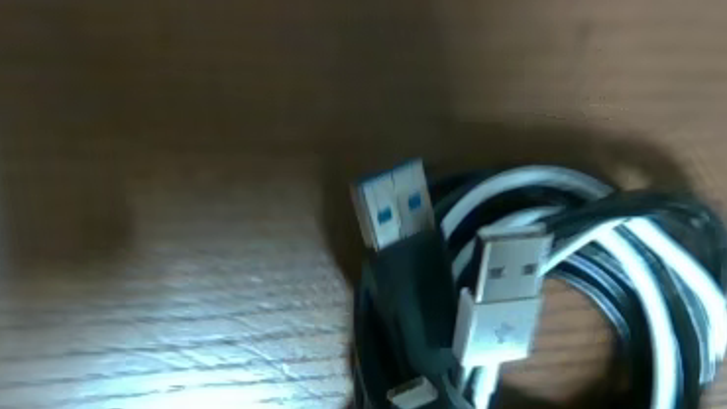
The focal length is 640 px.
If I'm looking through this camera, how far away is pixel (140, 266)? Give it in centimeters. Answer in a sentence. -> Along the camera's viewing axis, pixel (140, 266) is 12.5 cm out.
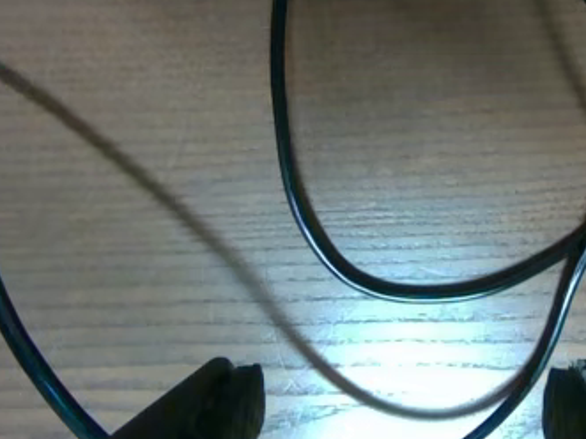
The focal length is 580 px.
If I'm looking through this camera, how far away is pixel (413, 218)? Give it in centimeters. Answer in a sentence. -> Along the camera's viewing axis, pixel (413, 218) is 19.0 cm out.
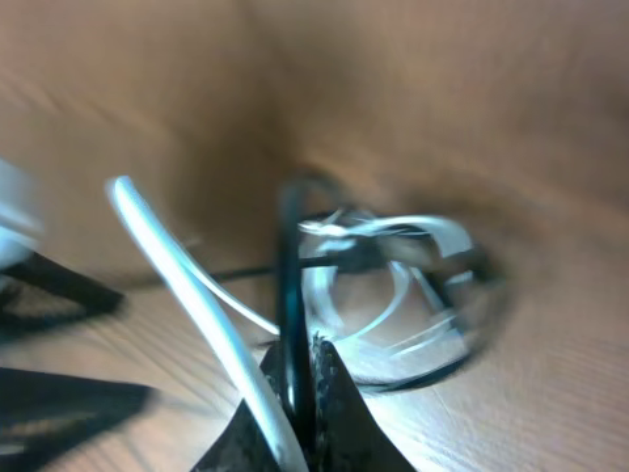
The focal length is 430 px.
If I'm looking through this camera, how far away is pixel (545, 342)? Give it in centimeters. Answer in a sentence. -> Along the camera's viewing axis, pixel (545, 342) is 23.1 cm out.
